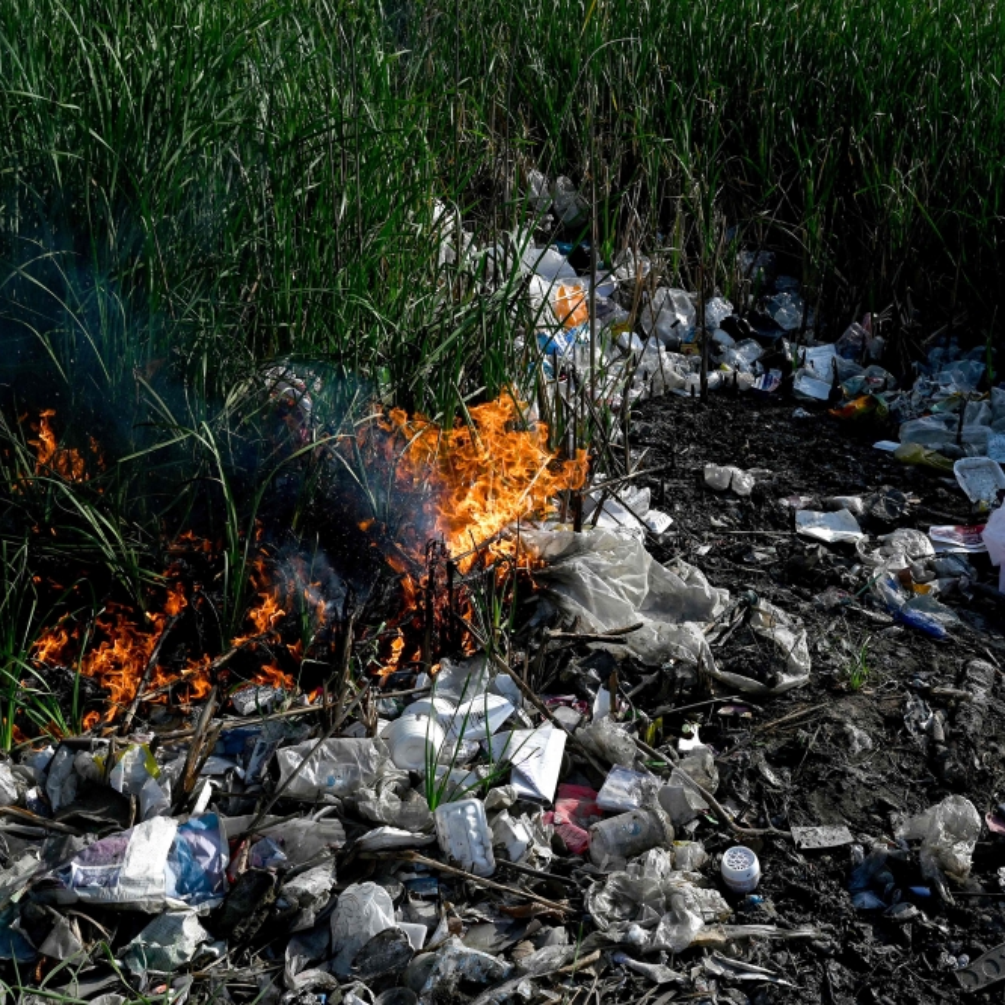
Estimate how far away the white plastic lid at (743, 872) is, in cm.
235.4
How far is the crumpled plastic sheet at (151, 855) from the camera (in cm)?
219.5
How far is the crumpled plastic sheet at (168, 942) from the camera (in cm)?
210.7
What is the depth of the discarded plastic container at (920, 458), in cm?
413.7
